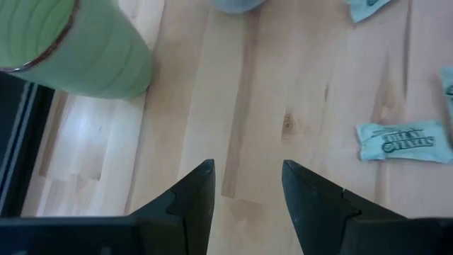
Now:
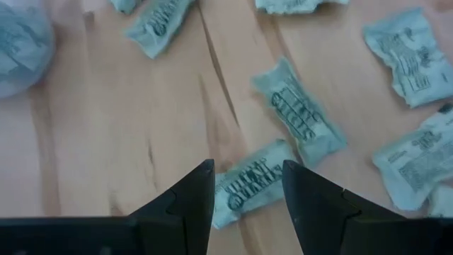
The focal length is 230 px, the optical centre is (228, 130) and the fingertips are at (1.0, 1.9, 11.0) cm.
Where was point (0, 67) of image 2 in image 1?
out of view
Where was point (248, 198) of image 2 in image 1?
[399, 149]
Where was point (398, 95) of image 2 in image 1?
out of view
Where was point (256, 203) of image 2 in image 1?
[402, 154]
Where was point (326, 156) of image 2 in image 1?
out of view
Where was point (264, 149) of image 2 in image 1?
[422, 122]
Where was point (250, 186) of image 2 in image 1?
[404, 142]
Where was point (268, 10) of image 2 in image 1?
out of view
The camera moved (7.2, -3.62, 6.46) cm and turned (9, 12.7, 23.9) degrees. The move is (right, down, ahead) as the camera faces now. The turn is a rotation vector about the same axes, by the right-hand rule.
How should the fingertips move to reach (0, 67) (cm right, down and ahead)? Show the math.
In image 1: out of view, so can't triangulate
Depth ≈ 14.0 cm
Right of the camera ≈ -14.1 cm
Down from the camera ≈ -3.9 cm
Offset = (right, down, depth) − fingertips = (-14.1, -3.9, 14.0) − (1.0, 1.9, 11.0) = (-15.1, -5.8, 3.0) cm
Between the fingers? no
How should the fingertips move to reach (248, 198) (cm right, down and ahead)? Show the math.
In image 1: (399, 149)
Lens distortion: small
Corrected for the turn = (399, 149) rotated by (-9, -12.7, -23.9) degrees = (332, 127)
Parallax in x = 332 − 248 = 84 px
Pixels from centre = 332 − 228 = 104 px
Depth = (focal length × move right − pixels from centre × move ahead) ÷ parallax = (230 × 7.2 − 104 × 6.46) ÷ 84 = (1656 − 671.84) ÷ 84 = 984.16 ÷ 84 = 11.7 cm
Right of the camera = (x − centre x) × depth ÷ focal length = (248 − 228) × 11.7 ÷ 230 = 1.0 cm
Down from the camera = (y − centre y) × depth ÷ focal length = (198 − 130) × 11.7 ÷ 230 = 3.5 cm
Offset = (right, down, depth) − fingertips = (1.0, 3.5, 11.7) − (1.0, 1.9, 11.0) = (0.0, 1.6, 0.7) cm
Between the fingers? no
